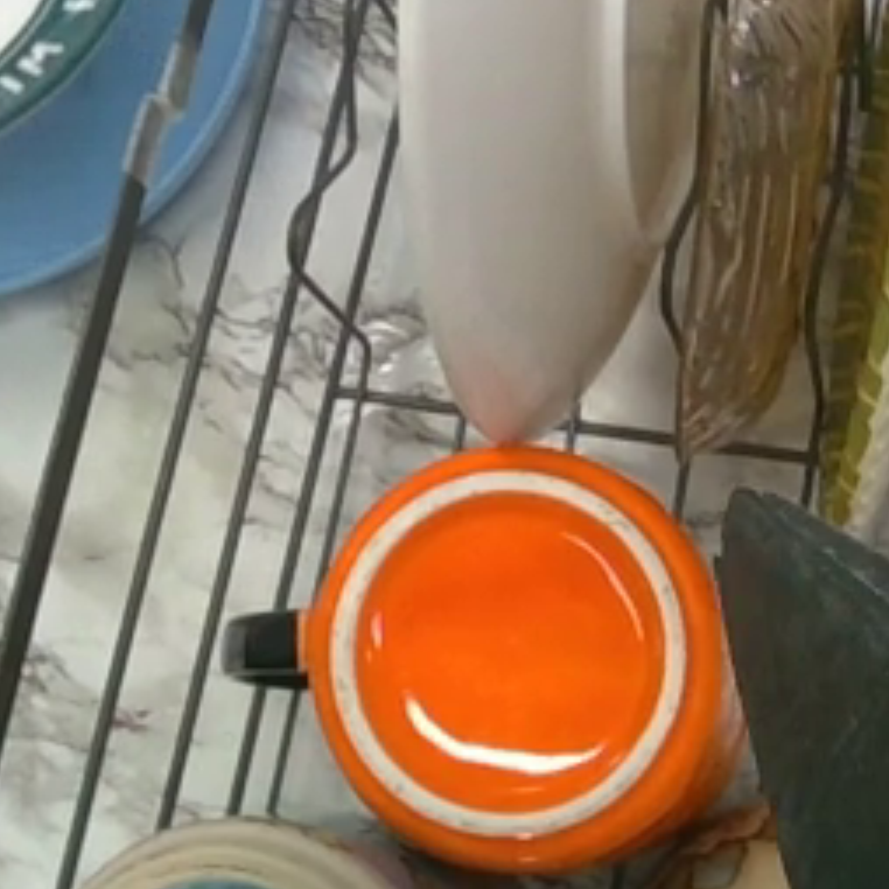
Operator: In camera terms, the target is the dish rack at 299,327: what left/right, up/down and forward/back move should the orange mug at 509,649 make to get there?
Robot: Left 0.048 m, up 0.065 m and forward 0.160 m
Operator: Considering only width, is the orange mug too wide to pass between fingers opened to 0.033 m? True or false?
Robot: True
